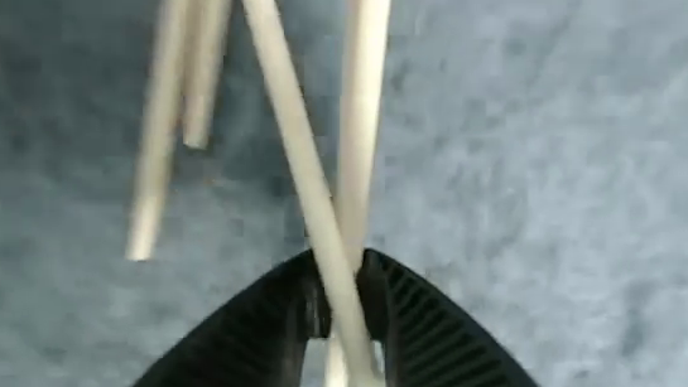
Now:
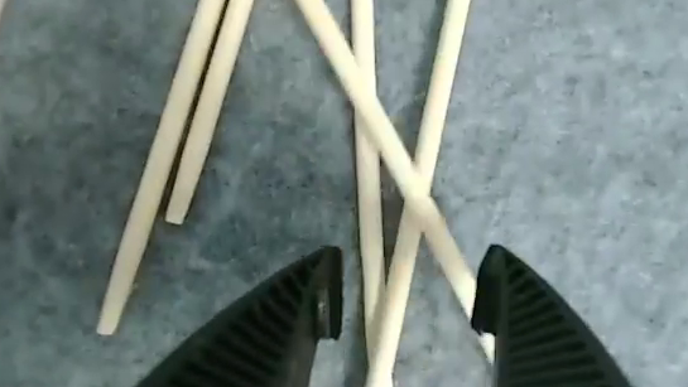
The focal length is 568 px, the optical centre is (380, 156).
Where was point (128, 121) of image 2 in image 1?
[123, 37]
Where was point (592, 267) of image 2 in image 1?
[635, 166]
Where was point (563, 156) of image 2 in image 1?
[610, 48]
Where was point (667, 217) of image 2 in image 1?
out of view
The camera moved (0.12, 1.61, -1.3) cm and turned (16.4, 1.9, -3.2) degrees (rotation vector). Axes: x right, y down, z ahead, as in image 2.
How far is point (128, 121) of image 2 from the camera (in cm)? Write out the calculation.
Same point in image 1: (123, 37)
Lens distortion: small
Without the rotation = (123, 37) rotated by (-16.4, -1.9, 3.2) degrees = (108, 186)
Parallax in y = 186 - 121 = 65 px
Pixels from centre = 186 - 156 = 30 px
Depth = (focal length * move down - pixels from centre * move ahead) / parallax = (568 * 1.61 - 30 * (-1.3)) / 65 = (914.48 - (-39)) / 65 = 953.48 / 65 = 14.7 cm
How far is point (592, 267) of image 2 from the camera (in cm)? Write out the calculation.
Same point in image 1: (635, 166)
Lens distortion: small
Without the rotation = (635, 166) rotated by (-16.4, -1.9, 3.2) degrees = (619, 347)
Parallax in y = 347 - 267 = 80 px
Pixels from centre = 347 - 156 = 191 px
Depth = (focal length * move down - pixels from centre * move ahead) / parallax = (568 * 1.61 - 191 * (-1.3)) / 80 = (914.48 - (-248.3)) / 80 = 1162.78 / 80 = 14.5 cm
